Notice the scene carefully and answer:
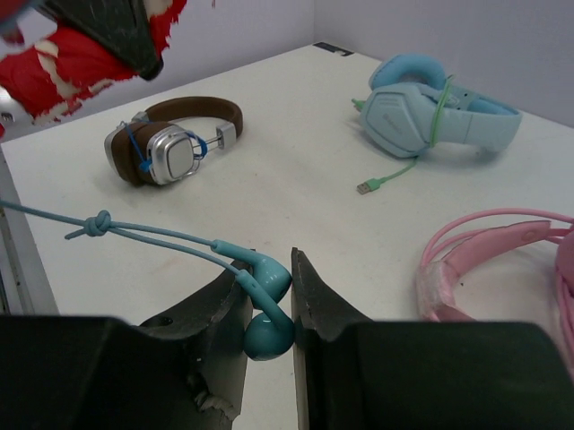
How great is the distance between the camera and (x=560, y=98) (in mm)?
526

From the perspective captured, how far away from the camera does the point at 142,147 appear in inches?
16.33

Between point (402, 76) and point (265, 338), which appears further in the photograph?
point (402, 76)

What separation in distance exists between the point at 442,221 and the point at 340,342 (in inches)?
15.55

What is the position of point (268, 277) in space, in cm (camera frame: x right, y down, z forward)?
(-0.7, 2.0, 12.3)

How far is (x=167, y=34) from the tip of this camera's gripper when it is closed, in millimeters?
121

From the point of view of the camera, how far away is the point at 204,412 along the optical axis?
6.4 cm

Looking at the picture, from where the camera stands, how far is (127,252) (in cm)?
38.0

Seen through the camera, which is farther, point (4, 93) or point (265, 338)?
point (4, 93)

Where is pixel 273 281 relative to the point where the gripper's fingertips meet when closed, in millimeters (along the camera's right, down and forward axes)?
(1, 5, -27)

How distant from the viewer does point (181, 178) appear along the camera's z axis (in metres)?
0.472

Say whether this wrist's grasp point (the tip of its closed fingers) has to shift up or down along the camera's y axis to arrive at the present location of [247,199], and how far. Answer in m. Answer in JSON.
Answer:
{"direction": "up", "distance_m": 0.042}

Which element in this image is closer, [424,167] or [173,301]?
[173,301]

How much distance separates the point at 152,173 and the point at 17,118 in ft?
0.974

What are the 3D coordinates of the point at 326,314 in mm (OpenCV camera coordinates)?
(9, 22, 82)

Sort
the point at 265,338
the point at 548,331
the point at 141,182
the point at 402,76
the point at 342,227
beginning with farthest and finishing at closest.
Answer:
the point at 402,76
the point at 141,182
the point at 342,227
the point at 548,331
the point at 265,338

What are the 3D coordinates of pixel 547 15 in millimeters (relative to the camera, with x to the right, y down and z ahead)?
(371, -292, 497)

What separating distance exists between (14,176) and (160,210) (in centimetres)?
24.6

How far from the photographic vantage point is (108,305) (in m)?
0.332

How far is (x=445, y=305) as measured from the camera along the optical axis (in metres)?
0.269

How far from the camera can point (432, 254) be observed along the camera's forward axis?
34.5 cm

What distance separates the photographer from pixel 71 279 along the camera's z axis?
0.355m

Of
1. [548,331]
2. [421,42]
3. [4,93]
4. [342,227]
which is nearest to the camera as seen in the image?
[4,93]

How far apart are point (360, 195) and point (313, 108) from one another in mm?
237

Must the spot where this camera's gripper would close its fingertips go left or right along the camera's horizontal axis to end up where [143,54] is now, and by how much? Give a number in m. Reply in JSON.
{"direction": "left", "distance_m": 0.060}

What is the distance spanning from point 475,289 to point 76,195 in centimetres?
48.0

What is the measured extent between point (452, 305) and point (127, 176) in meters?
0.387
